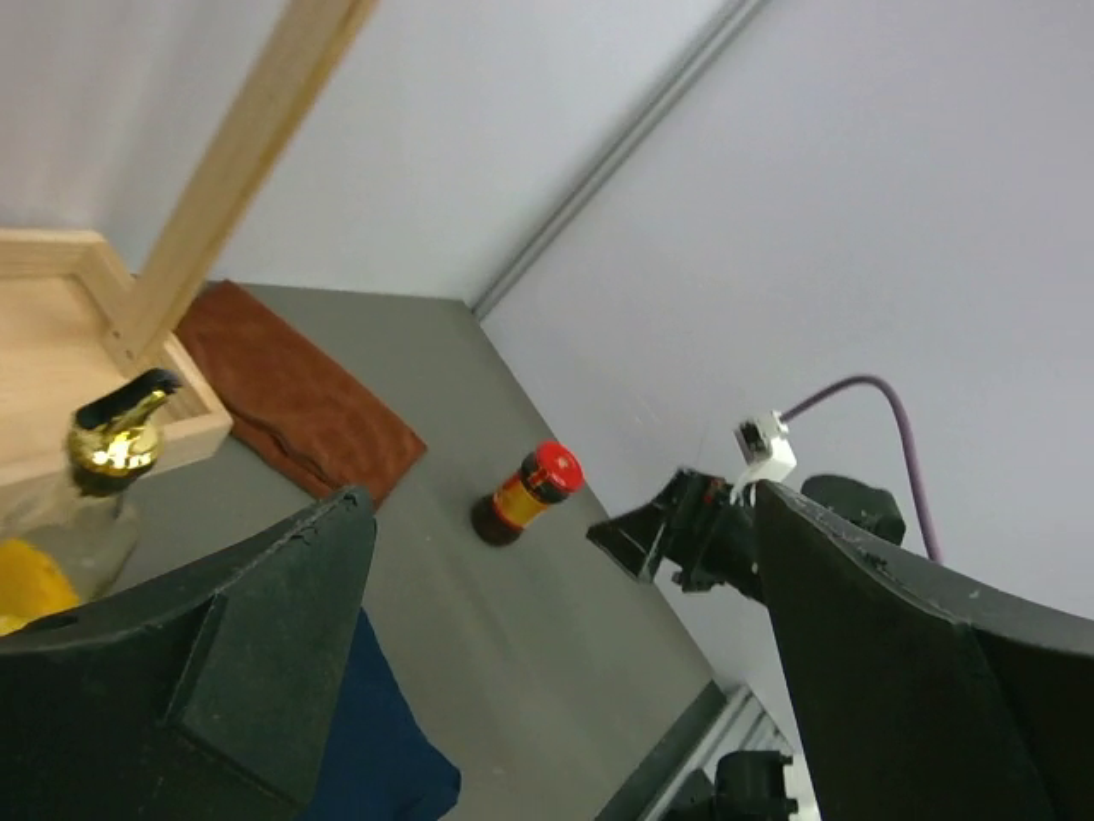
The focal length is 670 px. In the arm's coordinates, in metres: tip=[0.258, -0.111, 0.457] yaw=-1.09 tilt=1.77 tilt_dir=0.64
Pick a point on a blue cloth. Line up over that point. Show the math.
Blue cloth: at (382, 773)
Where the gripper would land: below the image
Offset right in the image ≈ 0.139 m
Offset up in the image ≈ 0.132 m
Image right, in the arm's axes = (cos(yaw), sin(yaw)) = (cos(-1.09), sin(-1.09)) = (0.462, -0.887)
Image up, in the arm's axes = (-sin(yaw), cos(yaw)) = (0.887, 0.462)
Move = offset right * image right + offset up * image up = 0.139 * (0.462, -0.887) + 0.132 * (0.887, 0.462) = (0.181, -0.062) m
New position = tip + move = (0.258, -0.111) + (0.181, -0.062) = (0.439, -0.173) m
Length of the move = sqrt(0.181^2 + (-0.062)^2) = 0.191 m
Lined up before moving (within 0.02 m)? 0.191 >= 0.02, so no
